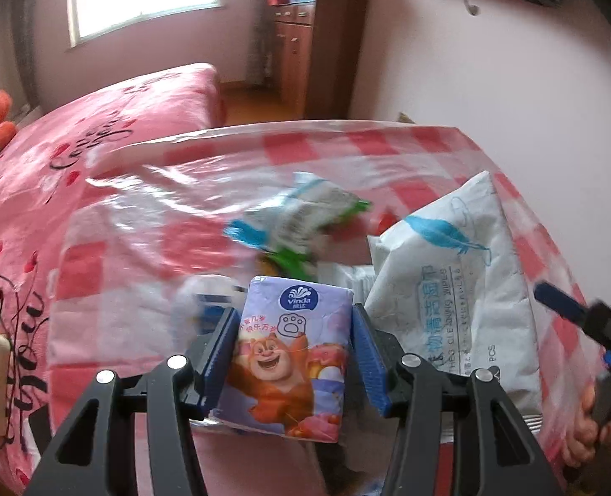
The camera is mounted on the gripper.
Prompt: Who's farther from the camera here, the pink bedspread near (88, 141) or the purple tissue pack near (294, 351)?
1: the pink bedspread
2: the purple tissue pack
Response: 1

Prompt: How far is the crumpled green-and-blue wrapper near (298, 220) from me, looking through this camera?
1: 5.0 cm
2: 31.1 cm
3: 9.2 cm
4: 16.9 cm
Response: 4

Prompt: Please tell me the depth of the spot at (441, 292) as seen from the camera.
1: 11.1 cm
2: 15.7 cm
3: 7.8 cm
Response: 1

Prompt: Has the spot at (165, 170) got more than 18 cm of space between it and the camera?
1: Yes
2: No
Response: 1

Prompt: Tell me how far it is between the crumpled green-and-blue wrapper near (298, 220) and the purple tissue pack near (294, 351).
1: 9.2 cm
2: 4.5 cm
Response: 1

